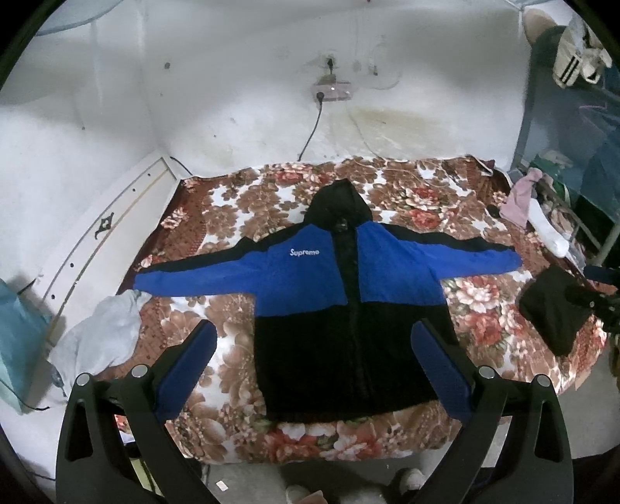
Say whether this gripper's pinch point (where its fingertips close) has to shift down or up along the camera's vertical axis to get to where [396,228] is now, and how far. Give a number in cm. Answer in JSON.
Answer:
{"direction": "up", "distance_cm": 13.6}

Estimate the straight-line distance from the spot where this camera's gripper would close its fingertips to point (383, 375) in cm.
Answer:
46.3

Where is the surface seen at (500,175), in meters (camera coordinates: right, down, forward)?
(1.084, -0.462, 1.007)

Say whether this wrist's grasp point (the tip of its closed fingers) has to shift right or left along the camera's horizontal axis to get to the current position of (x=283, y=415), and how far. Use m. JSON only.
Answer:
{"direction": "left", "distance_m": 0.066}

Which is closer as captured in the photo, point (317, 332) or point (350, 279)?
point (317, 332)

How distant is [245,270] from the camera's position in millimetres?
766

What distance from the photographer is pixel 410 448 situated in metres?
0.370

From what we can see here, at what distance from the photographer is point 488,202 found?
984 millimetres

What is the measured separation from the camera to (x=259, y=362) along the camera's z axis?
20.64 inches

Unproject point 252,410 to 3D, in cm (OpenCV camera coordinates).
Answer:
(-13.8, 35.1, 44.0)

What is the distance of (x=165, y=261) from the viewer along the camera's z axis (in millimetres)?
805

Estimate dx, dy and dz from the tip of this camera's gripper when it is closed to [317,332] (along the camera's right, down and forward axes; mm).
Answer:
(8, 165, 458)

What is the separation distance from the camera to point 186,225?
95.7 centimetres

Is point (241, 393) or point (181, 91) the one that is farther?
point (181, 91)

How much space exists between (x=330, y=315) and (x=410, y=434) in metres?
0.379

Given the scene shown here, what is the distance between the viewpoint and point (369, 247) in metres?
0.803

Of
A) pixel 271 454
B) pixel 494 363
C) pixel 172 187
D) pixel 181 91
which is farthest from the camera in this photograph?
pixel 172 187

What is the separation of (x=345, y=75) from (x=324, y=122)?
275 millimetres

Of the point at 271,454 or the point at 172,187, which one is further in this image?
the point at 172,187

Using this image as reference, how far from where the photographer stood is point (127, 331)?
0.542 m

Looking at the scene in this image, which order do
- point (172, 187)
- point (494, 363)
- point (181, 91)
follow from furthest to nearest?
point (172, 187) → point (181, 91) → point (494, 363)

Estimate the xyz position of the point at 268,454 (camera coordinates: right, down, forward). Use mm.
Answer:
(-98, 429, 368)

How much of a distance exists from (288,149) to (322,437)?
1.223m

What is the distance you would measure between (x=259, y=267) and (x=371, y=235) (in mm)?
406

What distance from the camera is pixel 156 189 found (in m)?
1.020

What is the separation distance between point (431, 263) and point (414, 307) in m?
0.198

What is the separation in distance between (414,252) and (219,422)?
769 millimetres
